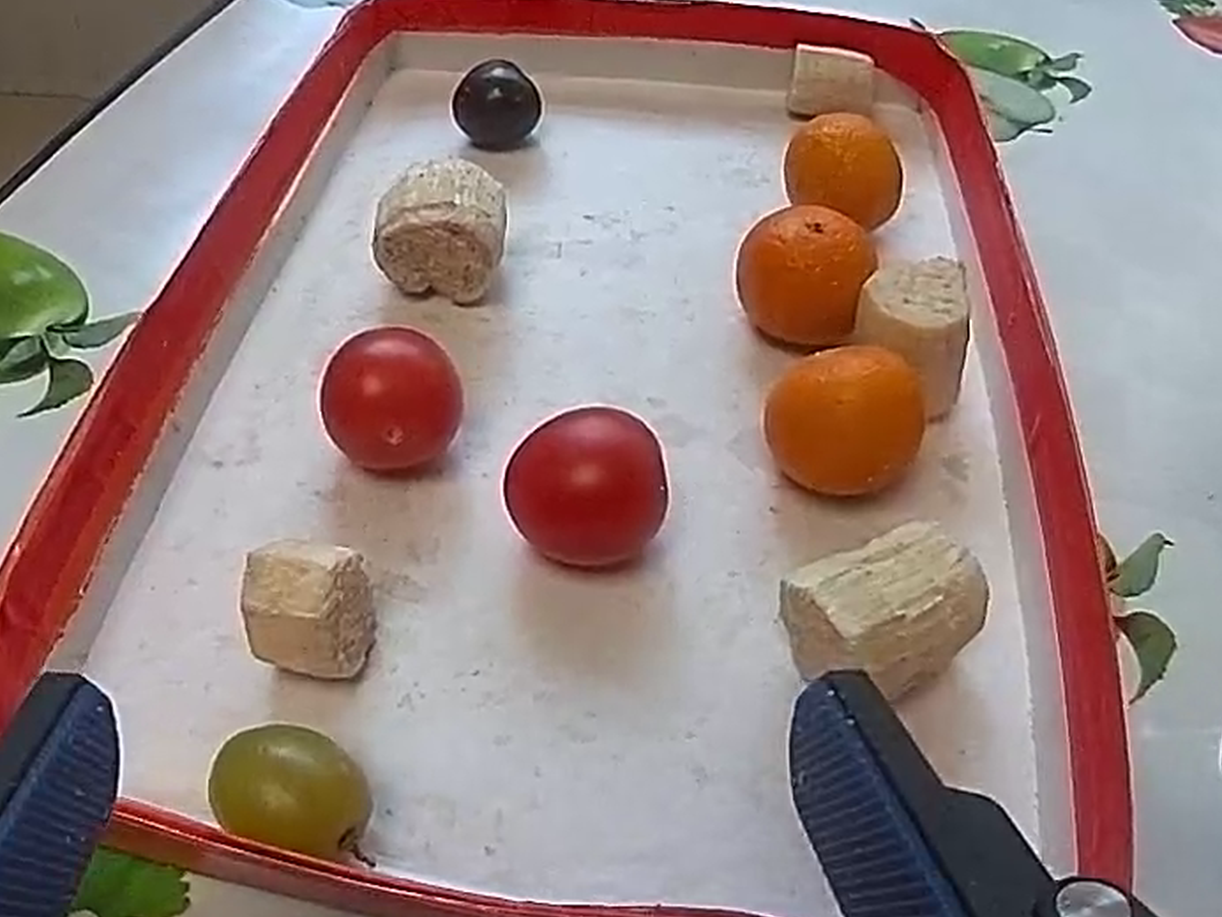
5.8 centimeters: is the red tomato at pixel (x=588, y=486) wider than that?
No.

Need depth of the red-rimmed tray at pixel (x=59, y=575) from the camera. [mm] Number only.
207

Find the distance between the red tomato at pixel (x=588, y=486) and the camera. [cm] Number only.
20.7

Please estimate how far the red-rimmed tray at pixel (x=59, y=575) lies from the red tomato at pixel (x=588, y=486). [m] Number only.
0.107

